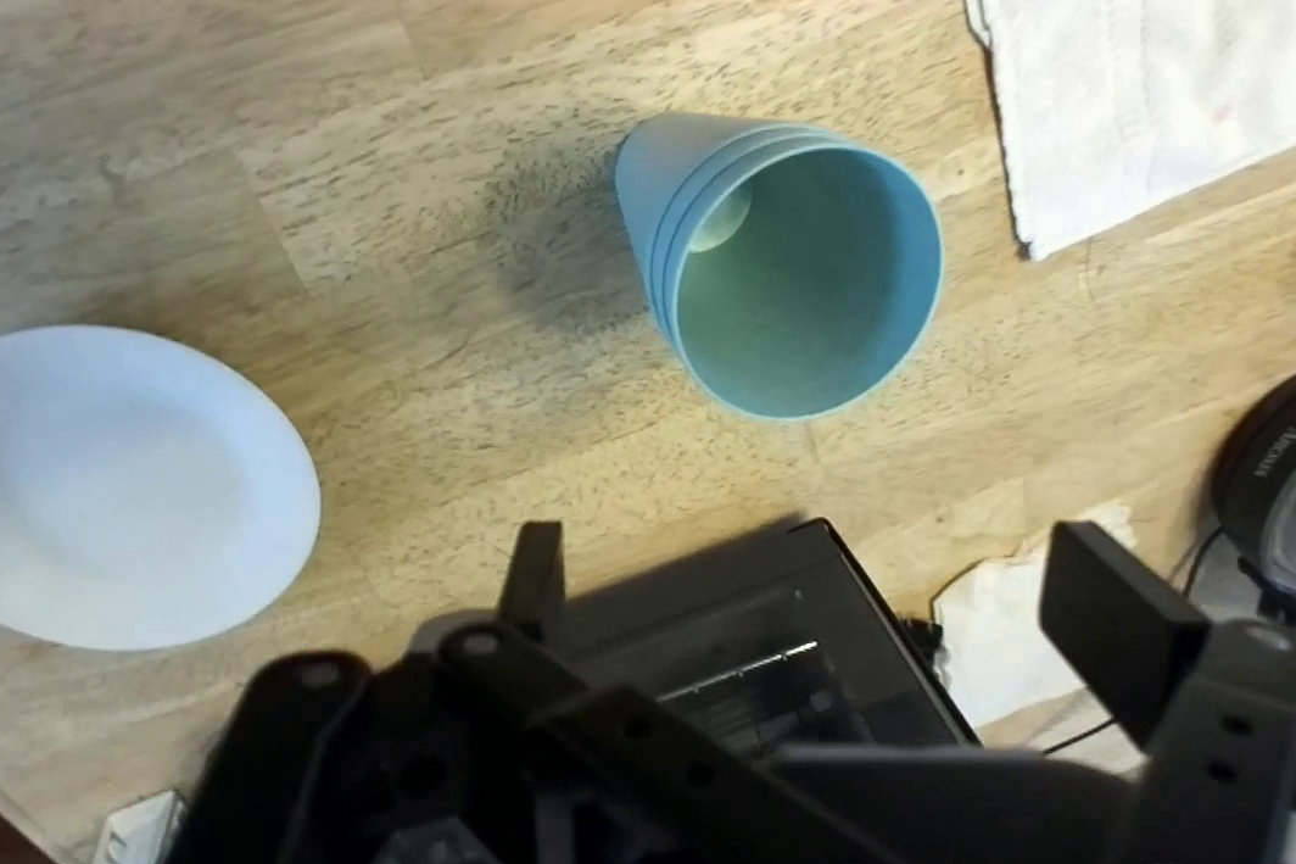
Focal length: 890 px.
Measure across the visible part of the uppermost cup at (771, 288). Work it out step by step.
Physical span ≈ 9.3 cm
Edge pixels: (759, 417), (787, 122)
Span in pixels = sqrt((787 - 759)^2 + (417 - 122)^2) = 296 px
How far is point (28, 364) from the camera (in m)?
0.37
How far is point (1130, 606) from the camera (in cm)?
13.2
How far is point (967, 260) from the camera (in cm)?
46.7
